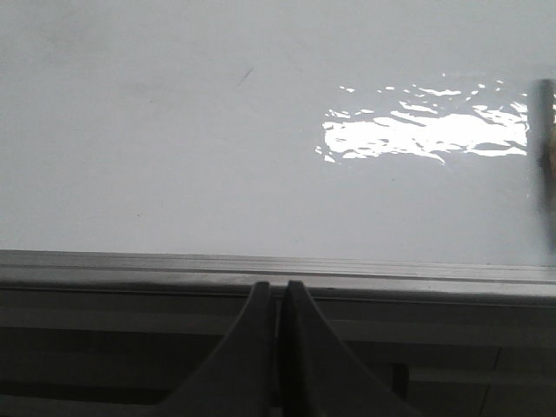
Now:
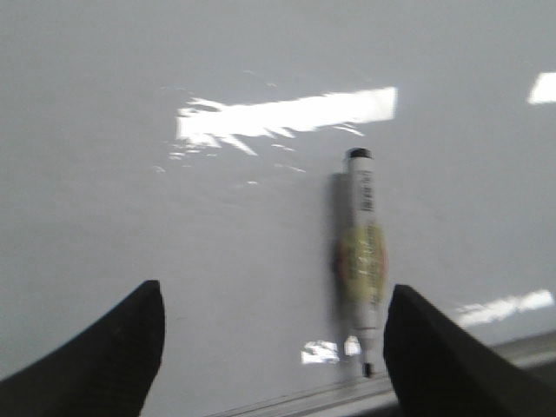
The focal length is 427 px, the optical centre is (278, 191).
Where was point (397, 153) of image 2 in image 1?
out of view
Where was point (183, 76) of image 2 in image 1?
out of view
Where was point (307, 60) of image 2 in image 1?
out of view
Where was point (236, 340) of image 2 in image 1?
[443, 208]
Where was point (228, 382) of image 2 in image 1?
[433, 242]
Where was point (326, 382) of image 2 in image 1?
[533, 262]
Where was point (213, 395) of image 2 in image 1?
[418, 249]
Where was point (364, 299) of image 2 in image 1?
out of view
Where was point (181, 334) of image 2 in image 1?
[392, 195]
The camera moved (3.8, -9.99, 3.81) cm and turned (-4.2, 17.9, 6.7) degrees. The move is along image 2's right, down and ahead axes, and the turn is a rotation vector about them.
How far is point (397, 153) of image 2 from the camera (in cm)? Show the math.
In image 1: out of view, so can't triangulate
Depth ~ 29.6 cm
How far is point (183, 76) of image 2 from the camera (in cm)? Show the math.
In image 1: out of view, so can't triangulate
Depth ~ 27.6 cm
